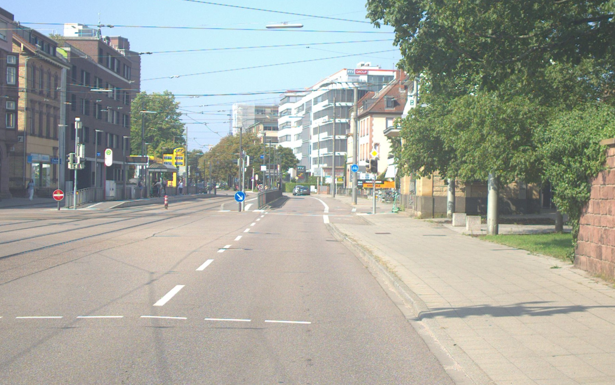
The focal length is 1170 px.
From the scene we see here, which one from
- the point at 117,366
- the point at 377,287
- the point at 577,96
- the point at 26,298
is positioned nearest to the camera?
the point at 117,366

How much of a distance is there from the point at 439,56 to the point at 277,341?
14.7 metres

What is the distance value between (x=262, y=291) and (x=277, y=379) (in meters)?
7.47

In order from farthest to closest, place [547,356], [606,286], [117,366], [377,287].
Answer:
[377,287] → [606,286] → [547,356] → [117,366]

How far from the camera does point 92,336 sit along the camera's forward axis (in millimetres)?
11247

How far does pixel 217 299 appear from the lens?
15.3 m

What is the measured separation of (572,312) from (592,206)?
506 cm

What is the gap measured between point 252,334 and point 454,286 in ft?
18.3

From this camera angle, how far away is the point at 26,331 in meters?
11.7

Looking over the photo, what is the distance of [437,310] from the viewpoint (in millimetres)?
14050

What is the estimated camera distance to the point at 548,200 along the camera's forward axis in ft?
179

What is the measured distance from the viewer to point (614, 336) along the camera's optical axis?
38.6ft

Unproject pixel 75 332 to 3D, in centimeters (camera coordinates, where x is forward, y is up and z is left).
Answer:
(1155, -137, 229)

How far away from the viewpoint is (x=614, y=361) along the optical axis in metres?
10.1

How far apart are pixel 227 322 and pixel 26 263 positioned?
32.9ft

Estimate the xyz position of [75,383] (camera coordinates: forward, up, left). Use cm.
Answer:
(863, -140, 171)

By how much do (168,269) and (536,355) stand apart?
1060 cm

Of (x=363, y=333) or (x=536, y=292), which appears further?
(x=536, y=292)

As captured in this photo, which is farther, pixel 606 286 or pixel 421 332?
pixel 606 286

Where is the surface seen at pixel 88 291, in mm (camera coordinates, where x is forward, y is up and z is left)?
(16096, -1355, 3011)

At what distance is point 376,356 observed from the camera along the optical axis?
10.6 meters

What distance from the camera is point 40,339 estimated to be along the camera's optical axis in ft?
36.6

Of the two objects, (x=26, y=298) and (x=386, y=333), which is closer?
(x=386, y=333)
